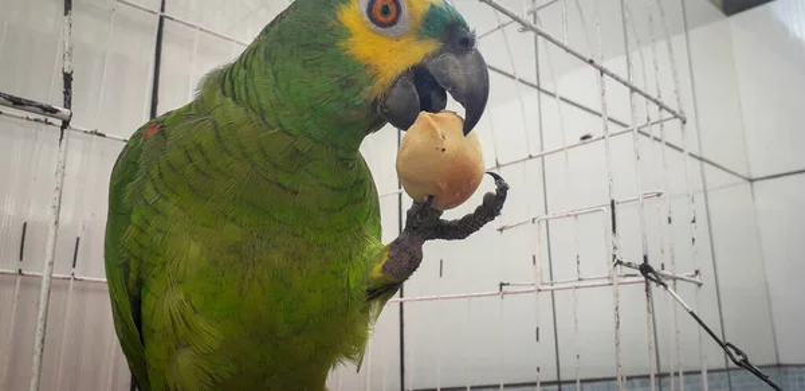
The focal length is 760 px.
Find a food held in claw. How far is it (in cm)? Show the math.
Location: (440, 160)
Endpoints: (431, 113), (448, 208)
Apparent span = sqrt((448 - 431)^2 + (208 - 113)^2) = 97 px
Real span: about 4.7 cm
Distance = focal length * real span / apparent span = 760 * 4.7 / 97 = 36.8 cm
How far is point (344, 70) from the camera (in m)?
0.399
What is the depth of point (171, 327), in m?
0.416
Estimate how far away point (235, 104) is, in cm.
42.4
